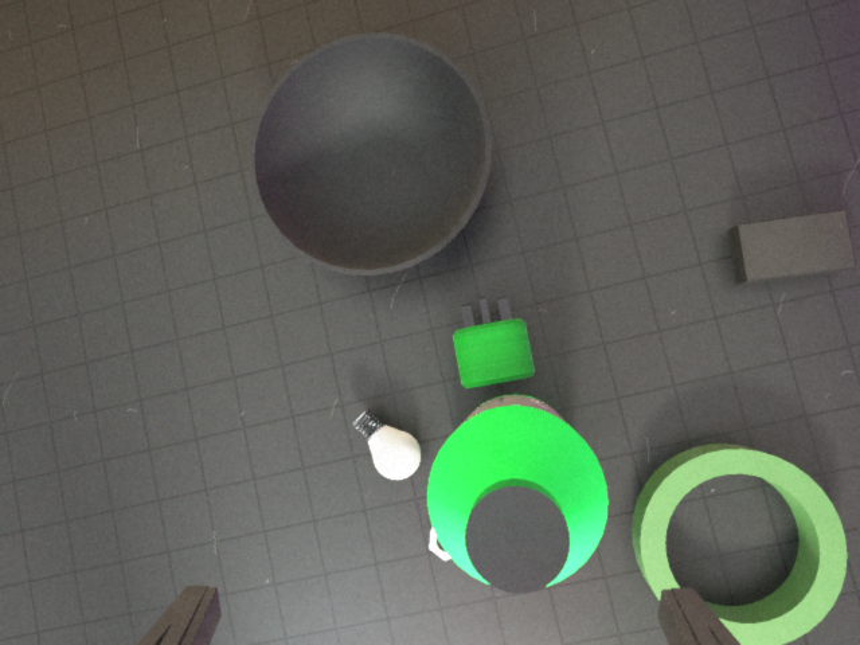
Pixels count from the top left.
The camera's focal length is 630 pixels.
does the gripper's pointing line pass within 5 centimeters of the bottle
(yes/no) Yes
Measure the gap from the fingertips to the block. In centimetres, please. Leave out the unit. 29.9
Is the bulb on the gripper's right or left side? left
Are my finger tips less than 16 centimeters off from the roll of tape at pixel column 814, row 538? (yes/no) No
Do I correct left or right to get aligned with the charger? right
